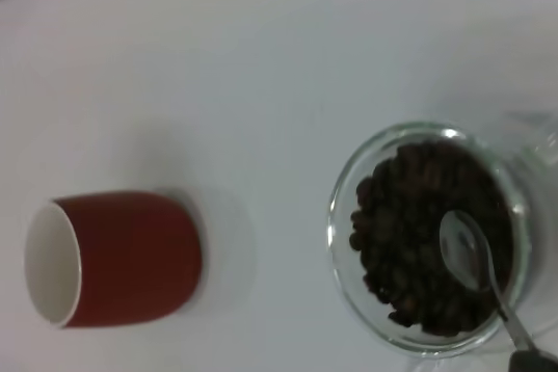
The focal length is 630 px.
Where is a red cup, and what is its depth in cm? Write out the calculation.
Pixel: (114, 258)
Edges: (24, 267), (201, 250)
Apparent size = sqrt((201 - 24)**2 + (267 - 250)**2) = 178 px
Actual size ~ 11.3 cm
Distance from the camera = focal length * actual size / apparent size = 630 * 11.3 / 178 = 40.0 cm
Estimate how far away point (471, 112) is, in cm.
30.1
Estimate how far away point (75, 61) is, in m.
0.540
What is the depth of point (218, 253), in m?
0.426
